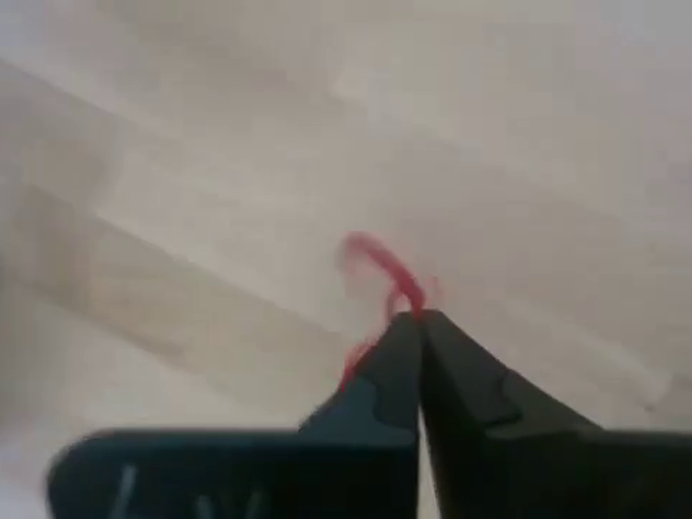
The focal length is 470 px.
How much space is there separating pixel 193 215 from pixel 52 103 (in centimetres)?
8.5

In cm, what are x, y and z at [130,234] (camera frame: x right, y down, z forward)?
(-9.8, -1.1, 21.6)

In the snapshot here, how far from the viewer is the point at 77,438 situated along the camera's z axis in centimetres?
22.8

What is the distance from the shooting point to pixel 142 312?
0.715 feet

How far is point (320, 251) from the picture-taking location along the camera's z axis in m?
0.20

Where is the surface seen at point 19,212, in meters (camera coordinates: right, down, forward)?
(-0.153, -0.022, 0.224)

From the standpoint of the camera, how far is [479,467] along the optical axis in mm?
59

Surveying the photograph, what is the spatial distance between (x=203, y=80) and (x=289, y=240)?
0.08 metres

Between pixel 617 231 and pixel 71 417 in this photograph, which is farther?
pixel 71 417

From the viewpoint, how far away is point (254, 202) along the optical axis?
0.21 m

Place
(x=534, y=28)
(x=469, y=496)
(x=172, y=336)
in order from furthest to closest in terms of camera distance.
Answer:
(x=172, y=336) > (x=534, y=28) > (x=469, y=496)

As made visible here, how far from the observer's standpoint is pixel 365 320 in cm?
20.2

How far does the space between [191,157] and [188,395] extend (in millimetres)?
108

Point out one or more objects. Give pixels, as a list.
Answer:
- red rubber band (389, 281)

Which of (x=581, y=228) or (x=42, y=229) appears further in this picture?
(x=42, y=229)

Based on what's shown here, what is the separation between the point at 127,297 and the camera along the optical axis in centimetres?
21.9

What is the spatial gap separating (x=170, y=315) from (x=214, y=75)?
108mm

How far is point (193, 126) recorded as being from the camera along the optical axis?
0.682 ft
